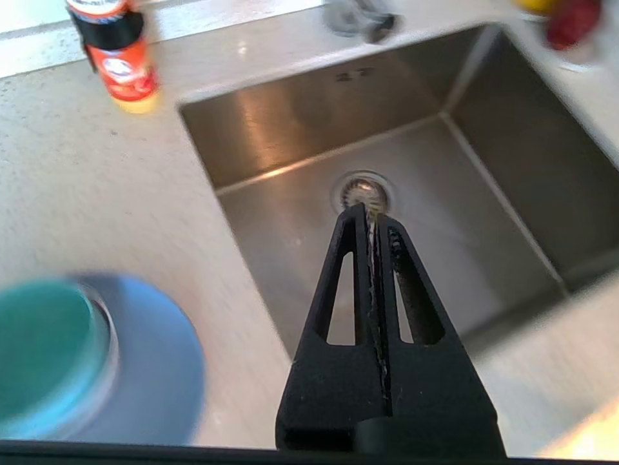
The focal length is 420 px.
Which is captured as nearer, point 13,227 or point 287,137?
point 13,227

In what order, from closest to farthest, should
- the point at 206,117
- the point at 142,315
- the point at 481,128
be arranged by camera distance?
1. the point at 142,315
2. the point at 206,117
3. the point at 481,128

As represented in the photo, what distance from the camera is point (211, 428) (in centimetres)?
35.2

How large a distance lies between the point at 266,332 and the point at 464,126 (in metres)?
0.585

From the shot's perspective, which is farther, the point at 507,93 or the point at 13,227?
the point at 507,93

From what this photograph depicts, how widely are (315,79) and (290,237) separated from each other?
24.1 cm

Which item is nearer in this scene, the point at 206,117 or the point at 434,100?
the point at 206,117

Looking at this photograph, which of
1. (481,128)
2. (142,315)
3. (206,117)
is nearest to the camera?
(142,315)

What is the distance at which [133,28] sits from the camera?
1.268ft

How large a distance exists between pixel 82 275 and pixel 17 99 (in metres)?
0.226

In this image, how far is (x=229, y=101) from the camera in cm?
53.1

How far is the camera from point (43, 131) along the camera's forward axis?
1.495ft

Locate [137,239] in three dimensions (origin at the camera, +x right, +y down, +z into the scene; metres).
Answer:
(-0.170, 0.007, 0.418)

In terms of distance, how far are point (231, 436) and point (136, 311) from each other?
13.6cm

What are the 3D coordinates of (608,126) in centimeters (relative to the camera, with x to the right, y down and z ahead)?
(41.5, -14.6, 56.1)

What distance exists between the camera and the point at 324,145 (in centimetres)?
70.9

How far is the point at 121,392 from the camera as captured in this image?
0.353 metres

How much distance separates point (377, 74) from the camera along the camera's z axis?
617mm

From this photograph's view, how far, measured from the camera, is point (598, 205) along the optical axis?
58.8 centimetres

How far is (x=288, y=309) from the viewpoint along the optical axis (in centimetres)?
62.1

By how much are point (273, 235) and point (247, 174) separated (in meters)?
0.108

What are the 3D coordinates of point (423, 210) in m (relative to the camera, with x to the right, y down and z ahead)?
(0.199, -0.039, 0.722)

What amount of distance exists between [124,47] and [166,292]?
0.231 m
